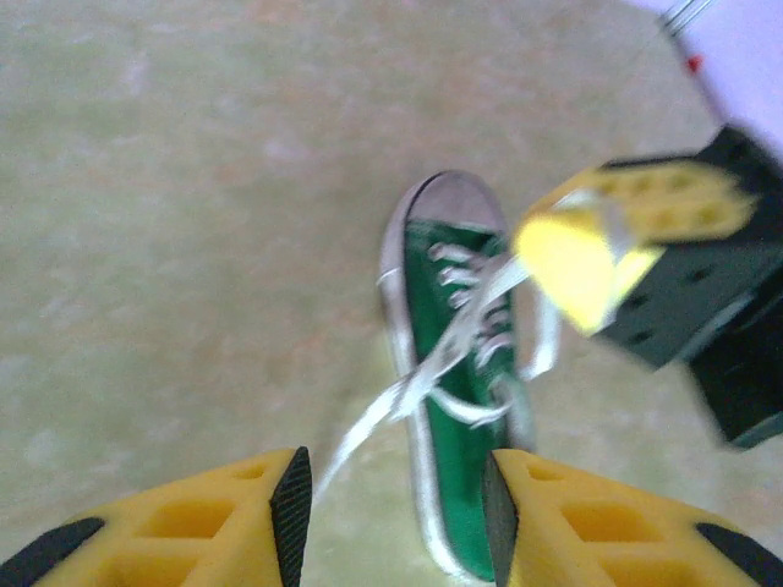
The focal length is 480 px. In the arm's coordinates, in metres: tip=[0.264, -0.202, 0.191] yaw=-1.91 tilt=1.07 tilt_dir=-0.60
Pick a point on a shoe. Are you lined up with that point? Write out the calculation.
Shoe: at (447, 226)
Going straight down, the gripper lands at: (248, 506)
Gap right in the image ≈ 0.095 m
Gap up in the image ≈ 0.169 m
Image right, in the arm's axes = (cos(yaw), sin(yaw)) = (cos(-1.91), sin(-1.91)) = (-0.333, -0.943)
Image up, in the arm's axes = (-sin(yaw), cos(yaw)) = (0.943, -0.333)
Move = gap right × image right + gap up × image up = 0.095 × (-0.333, -0.943) + 0.169 × (0.943, -0.333) = (0.128, -0.146) m
Goal = tip + move = (0.264, -0.202) + (0.128, -0.146) = (0.392, -0.348) m
Distance to move = √(0.128² + (-0.146)²) = 0.194 m
Lined up (within 0.02 m)? 0.194 ≥ 0.02, so no
